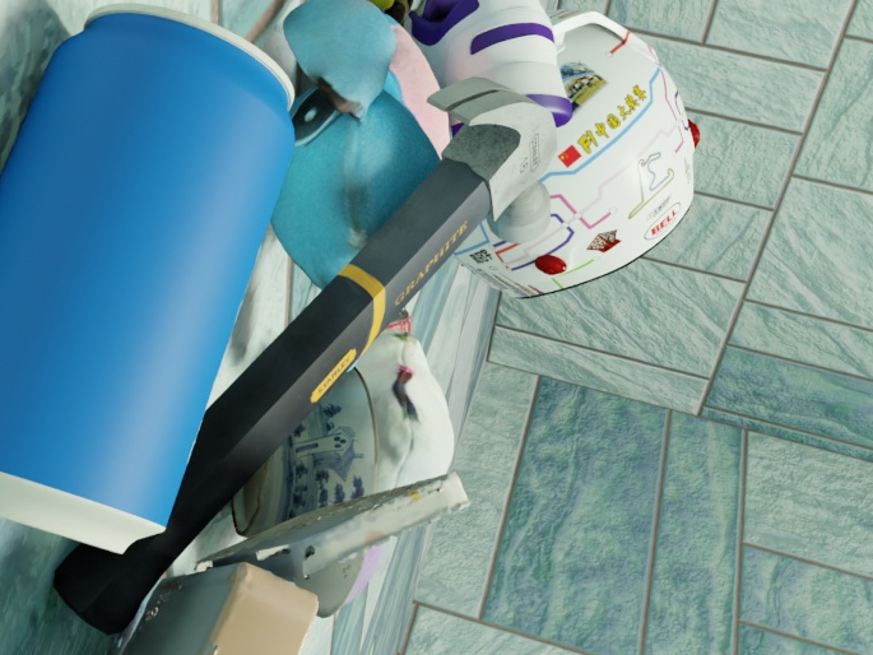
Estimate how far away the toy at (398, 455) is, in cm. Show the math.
Edge pixels: (393, 328), (329, 616)
Real size ≈ 19.8 cm
Size in the image = √((393 − 329)² + (616 − 328)²) = 295 px
Focal length ≈ 1170 px
Distance from the camera = focal length × real size / size in the image = 1170 × 19.8 / 295 = 78.5 cm
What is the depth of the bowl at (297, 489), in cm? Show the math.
Edge pixels: (365, 384), (235, 530)
Real size ≈ 11.7 cm
Size in the image = √((365 − 235)² + (530 − 384)²) = 195 px
Distance from the camera = focal length × real size / size in the image = 1170 × 11.7 / 195 = 70.2 cm
